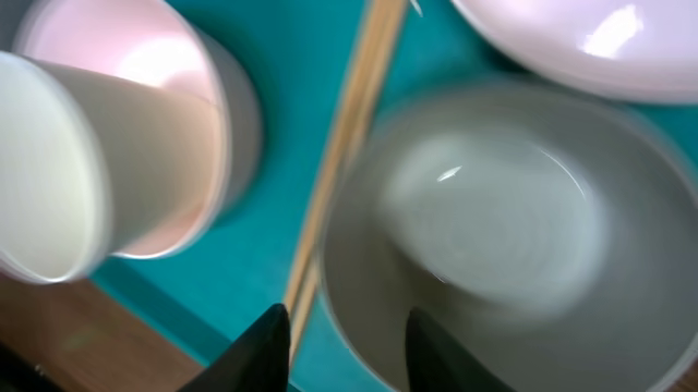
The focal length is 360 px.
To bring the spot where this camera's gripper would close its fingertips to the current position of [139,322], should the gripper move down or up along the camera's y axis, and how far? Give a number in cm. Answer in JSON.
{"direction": "down", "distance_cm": 5.5}

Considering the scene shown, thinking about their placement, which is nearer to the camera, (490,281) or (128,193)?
(128,193)

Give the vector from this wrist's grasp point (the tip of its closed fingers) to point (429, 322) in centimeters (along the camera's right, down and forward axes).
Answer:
(1.9, -0.6, -1.4)

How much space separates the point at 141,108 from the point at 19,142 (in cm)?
3.7

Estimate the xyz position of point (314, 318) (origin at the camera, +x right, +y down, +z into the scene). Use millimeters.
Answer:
(-17, 69, 196)

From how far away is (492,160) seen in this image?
0.479 feet

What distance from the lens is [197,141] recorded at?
0.474 feet

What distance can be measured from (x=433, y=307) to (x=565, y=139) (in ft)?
0.283

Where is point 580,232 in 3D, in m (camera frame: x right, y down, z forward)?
(0.092, 0.015, 0.137)

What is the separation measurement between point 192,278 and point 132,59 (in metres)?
0.127

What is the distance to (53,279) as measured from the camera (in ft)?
0.399

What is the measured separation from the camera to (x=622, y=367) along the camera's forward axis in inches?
4.42

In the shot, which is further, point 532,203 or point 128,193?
point 532,203

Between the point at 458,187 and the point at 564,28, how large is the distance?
69 millimetres

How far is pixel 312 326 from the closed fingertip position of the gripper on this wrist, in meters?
0.111

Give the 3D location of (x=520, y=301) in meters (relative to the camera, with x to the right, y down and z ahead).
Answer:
(0.074, 0.045, 0.149)

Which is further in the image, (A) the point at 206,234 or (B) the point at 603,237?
(A) the point at 206,234

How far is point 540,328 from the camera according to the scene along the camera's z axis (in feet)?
0.456

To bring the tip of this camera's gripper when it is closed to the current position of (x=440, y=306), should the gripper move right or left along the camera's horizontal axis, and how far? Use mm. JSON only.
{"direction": "right", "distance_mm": 42}

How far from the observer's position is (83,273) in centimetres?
12.0

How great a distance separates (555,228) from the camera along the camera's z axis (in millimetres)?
142

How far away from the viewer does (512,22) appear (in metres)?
0.123

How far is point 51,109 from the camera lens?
0.099 meters

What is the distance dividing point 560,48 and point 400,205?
0.082m

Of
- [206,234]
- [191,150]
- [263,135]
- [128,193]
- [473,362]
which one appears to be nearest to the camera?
[473,362]

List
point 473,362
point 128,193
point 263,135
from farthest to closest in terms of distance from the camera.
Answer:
point 263,135 > point 128,193 > point 473,362
